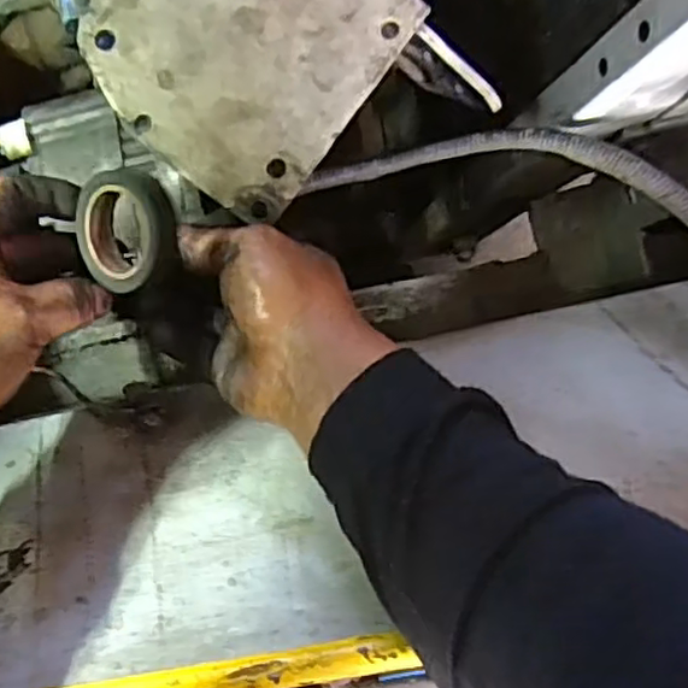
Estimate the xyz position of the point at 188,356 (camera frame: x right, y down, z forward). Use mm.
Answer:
(-88, 8, 417)

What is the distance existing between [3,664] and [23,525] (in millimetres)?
89

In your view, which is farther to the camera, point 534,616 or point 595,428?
point 595,428

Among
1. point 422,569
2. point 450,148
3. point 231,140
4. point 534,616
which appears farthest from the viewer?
point 450,148

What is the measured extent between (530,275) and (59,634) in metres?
0.45

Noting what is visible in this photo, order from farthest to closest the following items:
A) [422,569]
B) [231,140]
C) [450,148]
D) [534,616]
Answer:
[450,148]
[231,140]
[422,569]
[534,616]

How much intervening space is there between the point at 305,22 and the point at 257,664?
328 mm

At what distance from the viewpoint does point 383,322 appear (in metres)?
0.62

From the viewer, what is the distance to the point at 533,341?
0.49 metres

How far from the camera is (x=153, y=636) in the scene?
1.101 feet

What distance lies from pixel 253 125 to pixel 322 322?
140 mm

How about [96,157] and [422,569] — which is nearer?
[422,569]

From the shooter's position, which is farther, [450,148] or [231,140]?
[450,148]

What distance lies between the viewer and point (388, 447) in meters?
0.30

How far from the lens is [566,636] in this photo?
24.5 centimetres

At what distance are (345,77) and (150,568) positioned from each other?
27.6 centimetres

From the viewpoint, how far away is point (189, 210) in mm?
485

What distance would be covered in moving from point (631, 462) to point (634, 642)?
181 millimetres

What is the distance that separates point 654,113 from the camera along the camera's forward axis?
0.48m

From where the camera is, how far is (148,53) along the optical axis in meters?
0.42

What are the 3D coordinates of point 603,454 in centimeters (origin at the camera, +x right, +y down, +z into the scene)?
(12.8, 6.1, 41.3)

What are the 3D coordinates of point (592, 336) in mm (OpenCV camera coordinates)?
(139, 1, 486)

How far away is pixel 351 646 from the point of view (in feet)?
1.00
